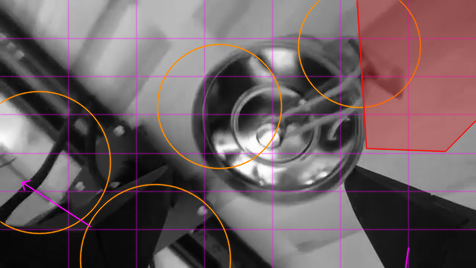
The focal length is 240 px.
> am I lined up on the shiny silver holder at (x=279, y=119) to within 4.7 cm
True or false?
True.
